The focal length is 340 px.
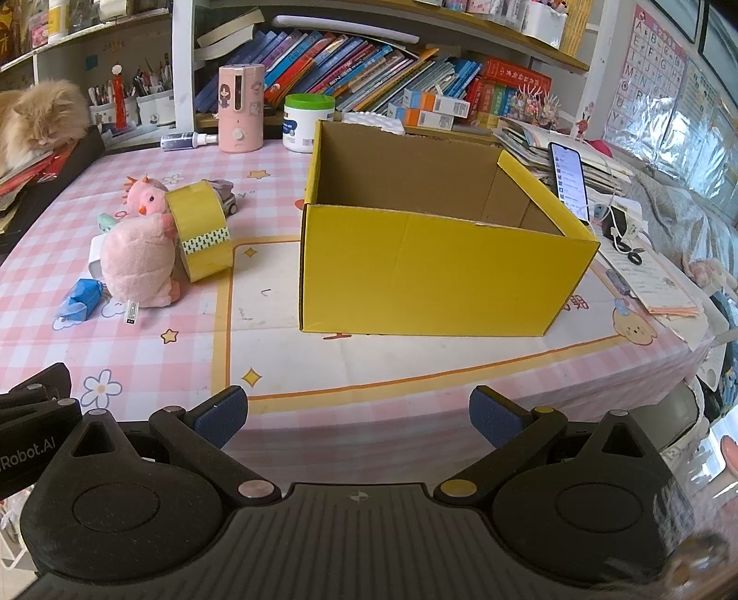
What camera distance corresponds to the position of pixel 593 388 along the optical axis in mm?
312

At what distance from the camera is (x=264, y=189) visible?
476mm

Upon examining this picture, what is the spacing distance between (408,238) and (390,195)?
23.0cm

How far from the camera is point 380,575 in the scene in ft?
0.123

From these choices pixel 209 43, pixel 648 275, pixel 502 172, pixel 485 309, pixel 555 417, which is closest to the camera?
pixel 555 417

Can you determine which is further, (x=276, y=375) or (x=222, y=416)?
(x=276, y=375)

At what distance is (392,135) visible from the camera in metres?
0.380

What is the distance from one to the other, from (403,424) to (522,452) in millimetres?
195

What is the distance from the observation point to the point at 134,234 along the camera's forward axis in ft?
0.796

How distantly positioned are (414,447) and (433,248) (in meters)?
0.171

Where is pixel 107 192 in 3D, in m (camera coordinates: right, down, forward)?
(-0.412, -0.190, 0.442)

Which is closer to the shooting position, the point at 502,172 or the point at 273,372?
the point at 273,372

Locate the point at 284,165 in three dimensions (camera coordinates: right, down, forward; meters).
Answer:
(-0.120, -0.240, 0.546)

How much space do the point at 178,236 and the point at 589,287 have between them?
0.514 meters

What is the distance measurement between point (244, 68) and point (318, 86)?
0.774 ft

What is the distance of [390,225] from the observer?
0.222m

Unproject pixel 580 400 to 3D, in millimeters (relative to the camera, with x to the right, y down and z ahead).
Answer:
(256, 106, 323)

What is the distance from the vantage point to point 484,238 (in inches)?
9.14

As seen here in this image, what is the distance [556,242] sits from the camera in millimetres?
237

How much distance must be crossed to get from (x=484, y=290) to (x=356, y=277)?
10.7 centimetres

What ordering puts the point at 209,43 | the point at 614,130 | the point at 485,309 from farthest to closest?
the point at 614,130 → the point at 209,43 → the point at 485,309

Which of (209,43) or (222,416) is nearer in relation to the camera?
(222,416)

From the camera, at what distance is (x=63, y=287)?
289 millimetres
